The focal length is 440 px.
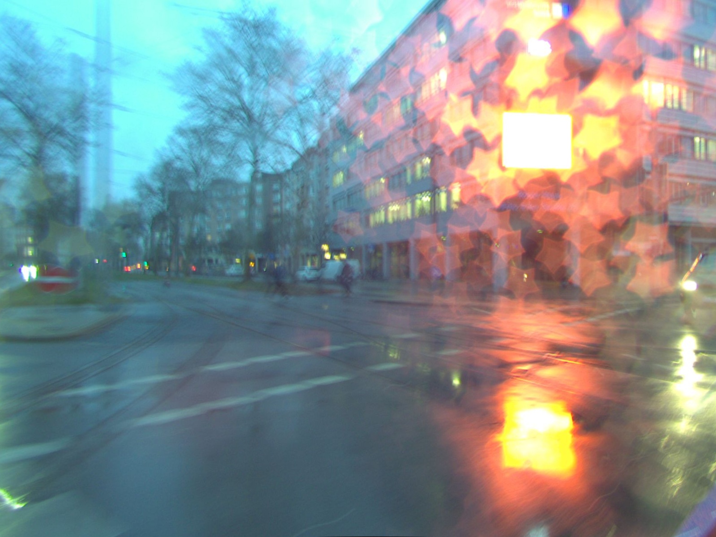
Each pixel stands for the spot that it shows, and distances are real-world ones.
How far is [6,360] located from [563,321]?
12.1 meters

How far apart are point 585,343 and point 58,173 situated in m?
34.5

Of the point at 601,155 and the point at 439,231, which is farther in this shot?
the point at 439,231

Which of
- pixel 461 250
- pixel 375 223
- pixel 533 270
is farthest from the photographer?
pixel 375 223

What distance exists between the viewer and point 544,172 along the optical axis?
29339 millimetres

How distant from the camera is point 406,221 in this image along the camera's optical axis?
1642 inches

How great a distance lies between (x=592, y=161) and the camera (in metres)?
28.9

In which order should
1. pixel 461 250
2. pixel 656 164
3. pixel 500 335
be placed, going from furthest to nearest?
1. pixel 461 250
2. pixel 656 164
3. pixel 500 335

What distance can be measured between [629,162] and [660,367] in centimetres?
1302

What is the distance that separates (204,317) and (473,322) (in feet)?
25.5

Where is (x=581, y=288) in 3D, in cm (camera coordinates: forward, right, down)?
(2756, 1412, 122)

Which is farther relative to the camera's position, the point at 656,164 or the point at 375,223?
the point at 375,223

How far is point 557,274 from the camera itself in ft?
117

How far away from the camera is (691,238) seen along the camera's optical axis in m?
31.5

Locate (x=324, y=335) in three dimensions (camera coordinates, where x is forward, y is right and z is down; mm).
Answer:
(9553, -702, 1387)

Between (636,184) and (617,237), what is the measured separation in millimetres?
3824

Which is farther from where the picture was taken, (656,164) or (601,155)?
(601,155)

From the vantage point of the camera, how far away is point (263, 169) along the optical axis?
29.3 m

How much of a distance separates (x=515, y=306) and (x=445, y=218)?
20918mm

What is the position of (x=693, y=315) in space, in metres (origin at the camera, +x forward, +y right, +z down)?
(12.35, 9.57, 1.28)

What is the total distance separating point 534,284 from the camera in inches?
1212

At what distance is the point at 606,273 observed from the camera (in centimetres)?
3213

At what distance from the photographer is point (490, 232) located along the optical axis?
112 ft
